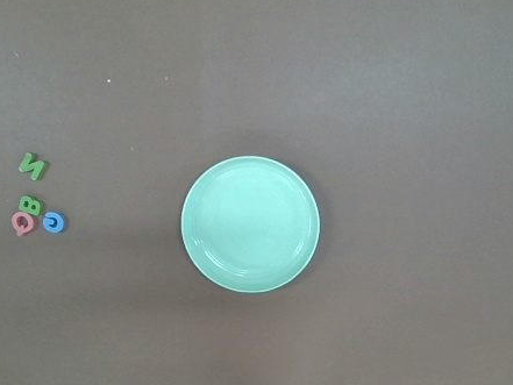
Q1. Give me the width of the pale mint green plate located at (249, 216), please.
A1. 19.7 centimeters

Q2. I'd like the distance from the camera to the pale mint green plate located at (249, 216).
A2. 66.2 centimeters

